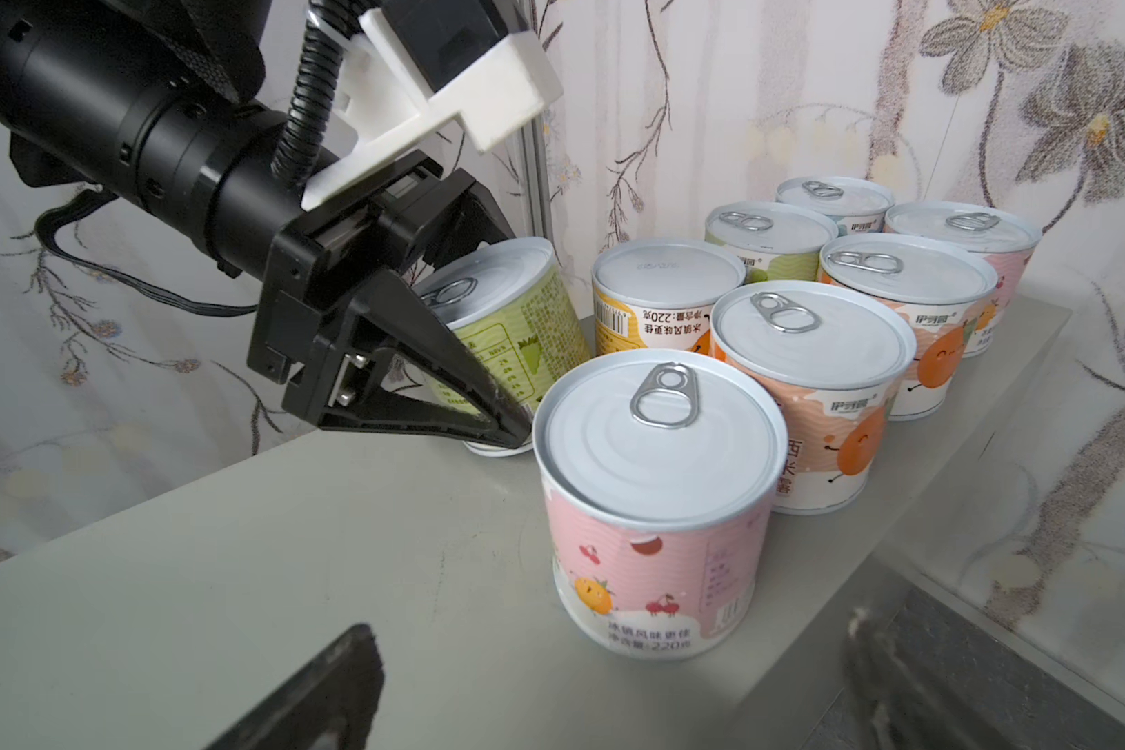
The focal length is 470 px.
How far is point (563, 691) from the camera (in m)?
0.141
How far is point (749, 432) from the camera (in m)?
0.141
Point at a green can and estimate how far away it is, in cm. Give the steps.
Position in the image: (510, 324)
Endpoints: (472, 351), (558, 270)
Apparent size = √((558 - 472)² + (351 - 270)²) = 118 px
Real size ≈ 4.7 cm
Distance = focal length × real size / apparent size = 470 × 4.7 / 118 = 18.7 cm
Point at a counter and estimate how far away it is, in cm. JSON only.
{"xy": [289, 561], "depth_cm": 17.8}
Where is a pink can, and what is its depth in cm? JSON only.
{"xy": [652, 490], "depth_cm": 12.5}
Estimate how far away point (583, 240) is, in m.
0.830
